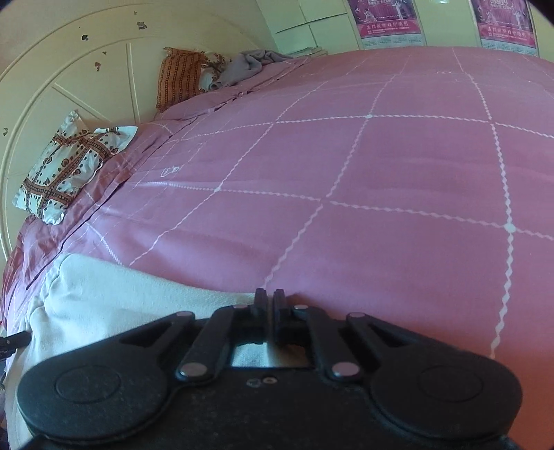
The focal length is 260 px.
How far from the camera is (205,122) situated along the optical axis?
60.0 centimetres

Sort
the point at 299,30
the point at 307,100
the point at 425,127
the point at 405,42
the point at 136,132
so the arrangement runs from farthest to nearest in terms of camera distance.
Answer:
the point at 299,30 > the point at 405,42 > the point at 136,132 > the point at 307,100 > the point at 425,127

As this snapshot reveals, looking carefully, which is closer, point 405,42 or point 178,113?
point 178,113

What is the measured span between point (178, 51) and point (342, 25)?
40.45 inches

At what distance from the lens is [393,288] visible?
13.9 cm

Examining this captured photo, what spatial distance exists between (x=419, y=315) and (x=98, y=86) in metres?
1.137

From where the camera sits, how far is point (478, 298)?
0.109 meters

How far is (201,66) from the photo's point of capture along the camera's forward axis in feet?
2.973

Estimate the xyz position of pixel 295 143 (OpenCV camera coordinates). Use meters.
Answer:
(0.029, -0.121, 0.318)

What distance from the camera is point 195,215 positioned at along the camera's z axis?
0.288 meters

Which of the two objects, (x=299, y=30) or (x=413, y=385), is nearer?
(x=413, y=385)

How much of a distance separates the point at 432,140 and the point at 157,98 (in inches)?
41.22

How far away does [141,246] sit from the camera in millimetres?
281

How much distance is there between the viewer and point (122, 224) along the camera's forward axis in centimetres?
35.2

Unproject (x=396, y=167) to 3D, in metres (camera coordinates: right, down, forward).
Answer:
(0.114, -0.064, 0.212)

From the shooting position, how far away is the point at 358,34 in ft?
3.789

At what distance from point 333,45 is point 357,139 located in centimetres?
155.9

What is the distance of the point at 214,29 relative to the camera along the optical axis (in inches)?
40.83

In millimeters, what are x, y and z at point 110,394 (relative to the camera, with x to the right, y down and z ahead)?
(-36, 35, 41)

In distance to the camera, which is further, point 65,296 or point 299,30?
point 299,30

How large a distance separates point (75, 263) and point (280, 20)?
1.861 m

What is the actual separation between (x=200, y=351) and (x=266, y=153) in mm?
300

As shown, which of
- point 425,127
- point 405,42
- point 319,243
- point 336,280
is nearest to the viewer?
point 336,280
